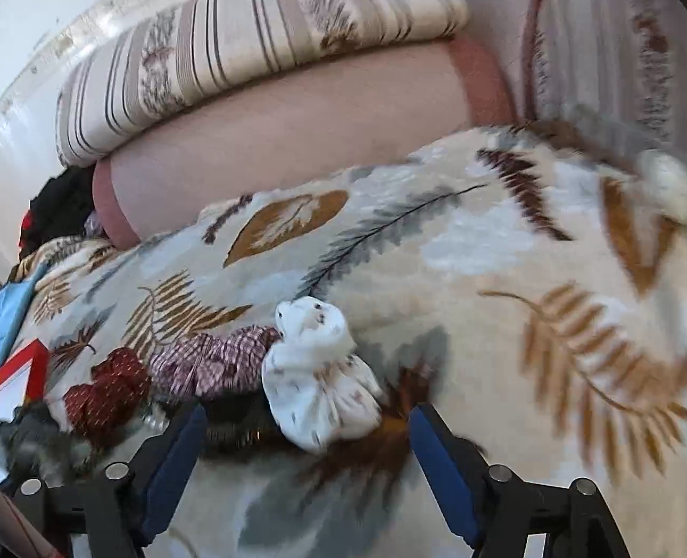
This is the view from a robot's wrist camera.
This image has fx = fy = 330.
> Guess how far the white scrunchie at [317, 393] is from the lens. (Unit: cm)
It's 16.2 centimetres away.
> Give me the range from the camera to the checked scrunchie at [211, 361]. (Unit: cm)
19.0 centimetres.
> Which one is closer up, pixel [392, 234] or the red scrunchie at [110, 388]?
Pretty sure it's the red scrunchie at [110, 388].
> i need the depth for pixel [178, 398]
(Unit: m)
0.179 metres or so.
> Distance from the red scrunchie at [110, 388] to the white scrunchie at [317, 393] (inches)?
Just about 6.9 inches.
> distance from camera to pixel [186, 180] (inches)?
Depth: 19.2 inches.
